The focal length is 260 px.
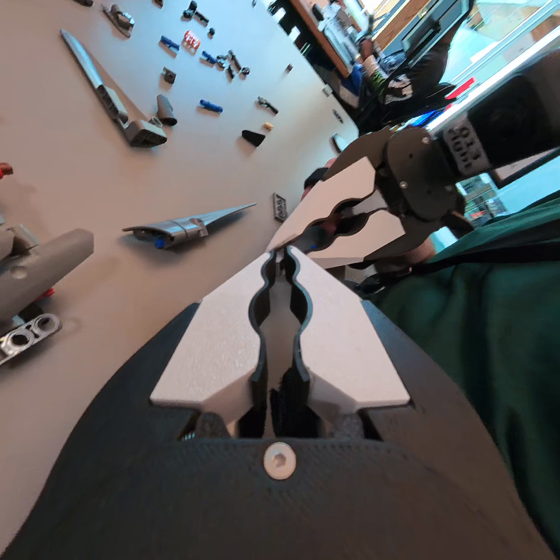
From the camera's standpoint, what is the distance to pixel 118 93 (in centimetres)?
17.7

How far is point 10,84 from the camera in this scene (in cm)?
13.7

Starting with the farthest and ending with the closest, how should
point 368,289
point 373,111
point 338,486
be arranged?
point 373,111 → point 368,289 → point 338,486

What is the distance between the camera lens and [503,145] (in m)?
0.154

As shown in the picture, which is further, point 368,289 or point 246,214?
point 368,289

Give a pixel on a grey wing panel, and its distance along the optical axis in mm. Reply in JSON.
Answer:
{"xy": [188, 228], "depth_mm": 147}

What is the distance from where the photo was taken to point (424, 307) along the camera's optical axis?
0.232 metres

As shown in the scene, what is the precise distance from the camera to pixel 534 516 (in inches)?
5.33

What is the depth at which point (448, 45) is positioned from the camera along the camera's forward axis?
1453mm

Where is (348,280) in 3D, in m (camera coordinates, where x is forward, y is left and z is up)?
(0.294, -0.077, -0.001)

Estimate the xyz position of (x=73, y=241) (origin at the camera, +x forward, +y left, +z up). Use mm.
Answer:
(97, 76, 14)

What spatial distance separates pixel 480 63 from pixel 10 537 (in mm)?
5617

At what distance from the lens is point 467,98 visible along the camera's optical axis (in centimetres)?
348.2

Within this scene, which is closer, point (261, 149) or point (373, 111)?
point (261, 149)

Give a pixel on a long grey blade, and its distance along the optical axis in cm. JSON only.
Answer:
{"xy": [88, 69], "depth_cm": 16.6}

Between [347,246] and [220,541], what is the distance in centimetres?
16.7

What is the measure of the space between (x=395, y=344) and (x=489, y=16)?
7.001m

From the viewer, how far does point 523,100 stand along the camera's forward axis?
131 millimetres

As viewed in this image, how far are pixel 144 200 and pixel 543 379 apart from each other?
0.268 metres
